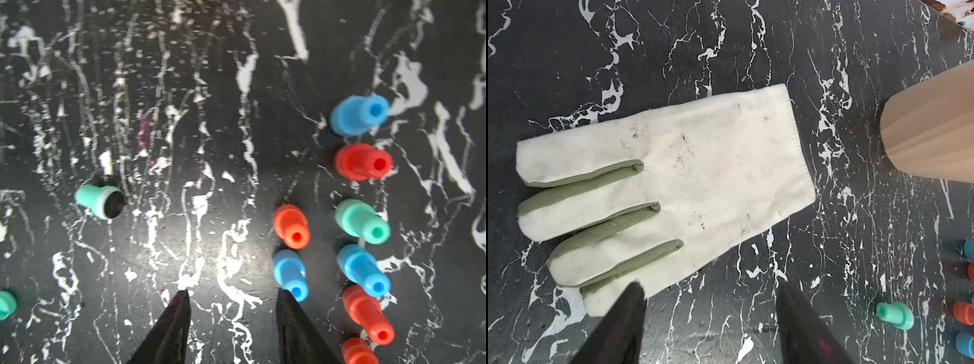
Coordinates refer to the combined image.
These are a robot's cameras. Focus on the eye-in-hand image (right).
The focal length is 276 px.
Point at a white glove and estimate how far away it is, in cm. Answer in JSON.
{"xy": [670, 173], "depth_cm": 23.4}
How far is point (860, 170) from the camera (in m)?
0.35
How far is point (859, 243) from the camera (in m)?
0.33
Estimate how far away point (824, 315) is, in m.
0.30
